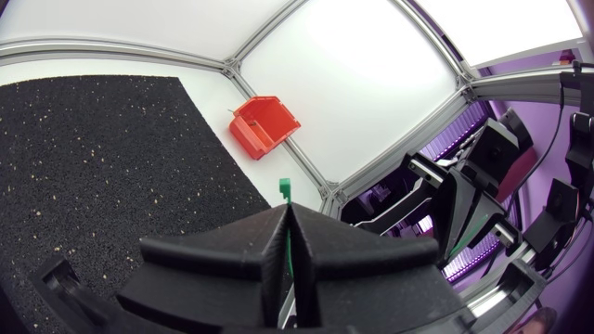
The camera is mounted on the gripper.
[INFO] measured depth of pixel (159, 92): 426 millimetres
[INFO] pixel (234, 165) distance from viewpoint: 498 millimetres
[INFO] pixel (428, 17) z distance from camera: 574 millimetres
